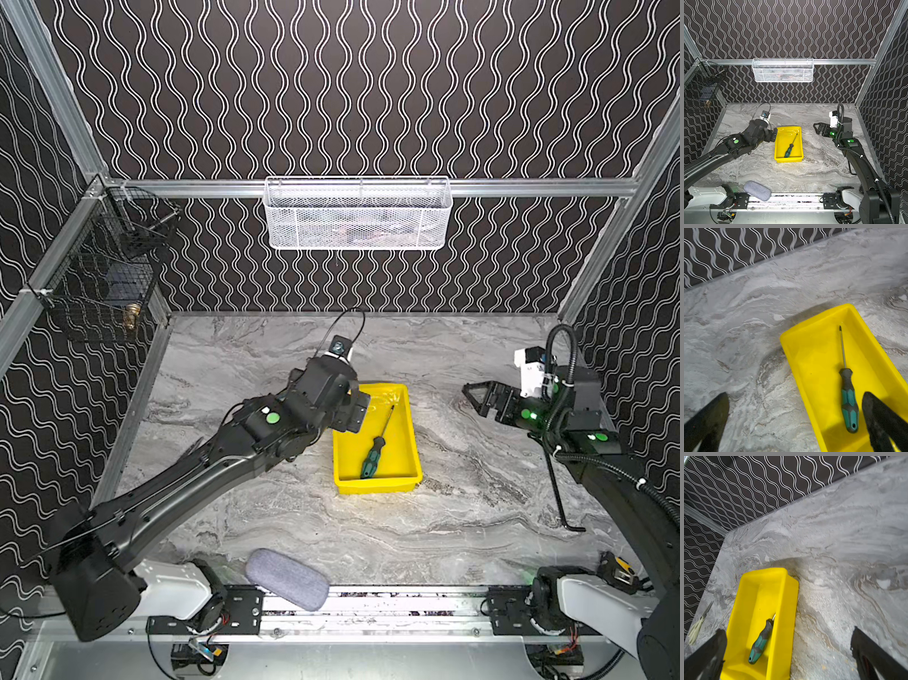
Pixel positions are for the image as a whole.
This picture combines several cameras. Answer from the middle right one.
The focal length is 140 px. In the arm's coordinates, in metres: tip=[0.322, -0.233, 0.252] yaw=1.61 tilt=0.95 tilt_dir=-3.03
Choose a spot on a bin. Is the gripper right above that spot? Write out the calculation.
Bin: pixel (815, 356)
Going straight down, the gripper lands at: (806, 403)
Offset right in the picture ~ 0.026 m
Offset up in the picture ~ 0.096 m
Picture right, in the arm's axes = (cos(yaw), sin(yaw)) = (cos(1.61), sin(1.61)) = (-0.039, 0.999)
Picture up, in the arm's axes = (-sin(yaw), cos(yaw)) = (-0.999, -0.039)
Move = offset right * picture right + offset up * picture up = 0.026 * (-0.039, 0.999) + 0.096 * (-0.999, -0.039) = (-0.097, 0.022) m
Target = tip + move = (0.322, -0.233) + (-0.097, 0.022) = (0.225, -0.211) m
Distance to move = sqrt((-0.097)**2 + 0.022**2) = 0.099 m
Lined up (within 0.02 m)? 0.099 >= 0.02, so no
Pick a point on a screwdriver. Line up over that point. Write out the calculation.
Screwdriver: pixel (848, 394)
Going straight down, the gripper lands at: (806, 403)
Offset right in the picture ~ 0.085 m
Offset up in the picture ~ 0.014 m
Picture right, in the arm's axes = (cos(yaw), sin(yaw)) = (cos(1.61), sin(1.61)) = (-0.039, 0.999)
Picture up, in the arm's axes = (-sin(yaw), cos(yaw)) = (-0.999, -0.039)
Move = offset right * picture right + offset up * picture up = 0.085 * (-0.039, 0.999) + 0.014 * (-0.999, -0.039) = (-0.017, 0.084) m
Target = tip + move = (0.322, -0.233) + (-0.017, 0.084) = (0.305, -0.149) m
Distance to move = sqrt((-0.017)**2 + 0.084**2) = 0.086 m
Lined up to begin with (within 0.02 m)? 0.086 >= 0.02, so no
